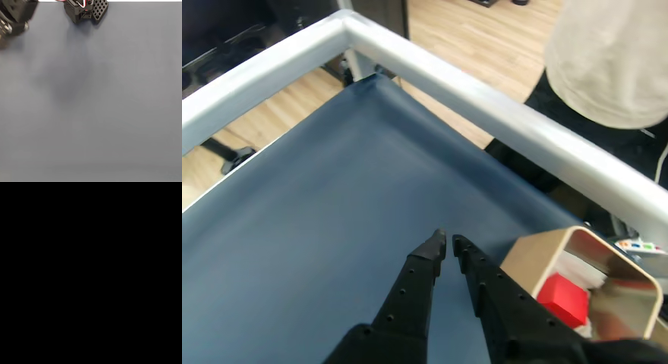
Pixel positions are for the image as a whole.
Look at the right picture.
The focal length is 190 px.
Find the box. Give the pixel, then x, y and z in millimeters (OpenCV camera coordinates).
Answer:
(538,257), at (97, 62, 152)

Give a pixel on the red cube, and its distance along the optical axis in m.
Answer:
[565,299], 0.157 m

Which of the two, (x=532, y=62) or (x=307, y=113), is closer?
(x=307, y=113)

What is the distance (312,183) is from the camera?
0.803ft

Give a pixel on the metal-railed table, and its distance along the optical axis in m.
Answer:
[501, 114], 0.171 m

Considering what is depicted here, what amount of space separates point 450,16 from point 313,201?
221.8 centimetres

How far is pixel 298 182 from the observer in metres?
0.246

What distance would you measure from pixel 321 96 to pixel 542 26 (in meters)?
2.011

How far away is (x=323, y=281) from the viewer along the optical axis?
0.662ft

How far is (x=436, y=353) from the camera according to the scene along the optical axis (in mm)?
178

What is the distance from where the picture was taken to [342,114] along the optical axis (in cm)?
28.6

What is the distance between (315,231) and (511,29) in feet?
7.312

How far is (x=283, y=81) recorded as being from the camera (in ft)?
0.721

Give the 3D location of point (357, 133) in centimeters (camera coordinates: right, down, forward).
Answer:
(-9.2, -7.0, 27.3)

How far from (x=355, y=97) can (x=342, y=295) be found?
27.5cm

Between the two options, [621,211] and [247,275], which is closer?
[621,211]

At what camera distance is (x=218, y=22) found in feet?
4.261

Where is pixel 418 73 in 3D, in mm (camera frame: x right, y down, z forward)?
(-1, -118, 203)

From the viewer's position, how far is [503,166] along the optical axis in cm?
25.2

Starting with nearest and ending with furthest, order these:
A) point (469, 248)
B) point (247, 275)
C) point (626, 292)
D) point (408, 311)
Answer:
point (408, 311)
point (469, 248)
point (626, 292)
point (247, 275)
